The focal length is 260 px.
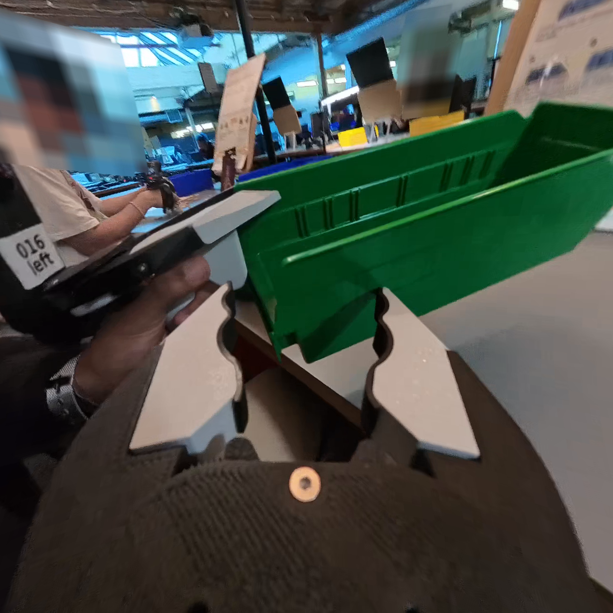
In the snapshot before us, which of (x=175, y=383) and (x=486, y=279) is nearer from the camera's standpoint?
(x=175, y=383)

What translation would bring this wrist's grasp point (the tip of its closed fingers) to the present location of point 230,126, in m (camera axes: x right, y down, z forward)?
(-0.340, -0.797, 1.006)

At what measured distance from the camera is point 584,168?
0.141 metres

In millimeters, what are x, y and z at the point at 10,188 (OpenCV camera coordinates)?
(-173, -69, 151)

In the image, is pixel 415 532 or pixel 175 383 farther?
pixel 175 383

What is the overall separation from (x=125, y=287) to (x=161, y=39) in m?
7.209

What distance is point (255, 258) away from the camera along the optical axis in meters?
0.206

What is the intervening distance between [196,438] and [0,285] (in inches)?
7.07

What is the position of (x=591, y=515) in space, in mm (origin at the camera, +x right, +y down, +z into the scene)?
(160, 117, 145)

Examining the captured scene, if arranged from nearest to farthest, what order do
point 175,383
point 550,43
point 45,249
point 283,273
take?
point 175,383, point 283,273, point 45,249, point 550,43

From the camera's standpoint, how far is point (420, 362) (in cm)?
8.3

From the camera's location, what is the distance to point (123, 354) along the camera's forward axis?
178 mm

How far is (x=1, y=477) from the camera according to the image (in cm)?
29.1

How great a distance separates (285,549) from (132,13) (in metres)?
7.171

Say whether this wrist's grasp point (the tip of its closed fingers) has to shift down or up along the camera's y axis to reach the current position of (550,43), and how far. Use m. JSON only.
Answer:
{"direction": "up", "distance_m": 0.357}

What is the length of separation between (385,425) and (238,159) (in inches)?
50.47

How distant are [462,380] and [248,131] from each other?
1.277m

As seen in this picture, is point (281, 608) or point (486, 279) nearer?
point (281, 608)

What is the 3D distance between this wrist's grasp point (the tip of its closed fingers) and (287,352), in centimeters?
16.0

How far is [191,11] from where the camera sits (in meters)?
4.680

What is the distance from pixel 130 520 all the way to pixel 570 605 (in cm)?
7.2

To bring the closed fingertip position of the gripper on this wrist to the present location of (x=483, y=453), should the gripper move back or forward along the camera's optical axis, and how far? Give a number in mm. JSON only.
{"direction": "back", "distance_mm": 94}

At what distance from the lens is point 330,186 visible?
20.0cm

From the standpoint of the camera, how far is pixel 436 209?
0.123 m

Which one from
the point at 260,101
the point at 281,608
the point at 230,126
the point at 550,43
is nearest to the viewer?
the point at 281,608

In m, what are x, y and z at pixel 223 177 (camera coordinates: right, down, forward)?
(-0.379, -0.584, 1.166)

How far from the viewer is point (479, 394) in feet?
0.238
